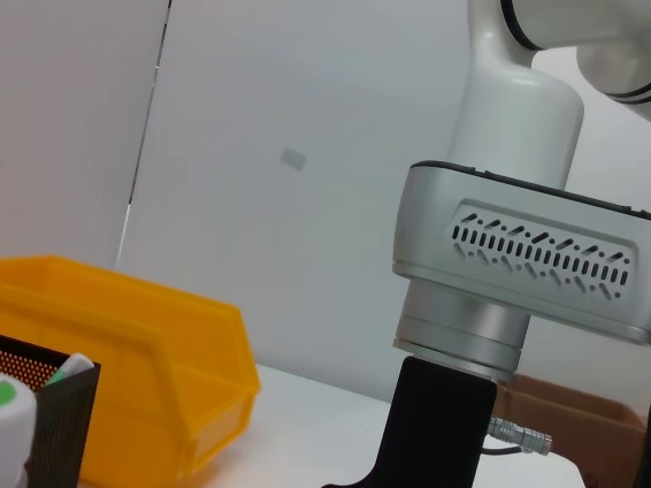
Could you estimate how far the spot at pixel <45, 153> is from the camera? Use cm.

~72.0 centimetres

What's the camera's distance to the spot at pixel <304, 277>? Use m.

~0.871 metres

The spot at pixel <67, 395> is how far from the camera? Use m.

~0.351 metres

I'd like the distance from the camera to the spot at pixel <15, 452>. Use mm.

~133 millimetres

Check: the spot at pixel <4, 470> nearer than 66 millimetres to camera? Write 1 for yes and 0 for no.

0

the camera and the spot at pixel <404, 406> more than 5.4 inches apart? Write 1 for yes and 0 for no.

1

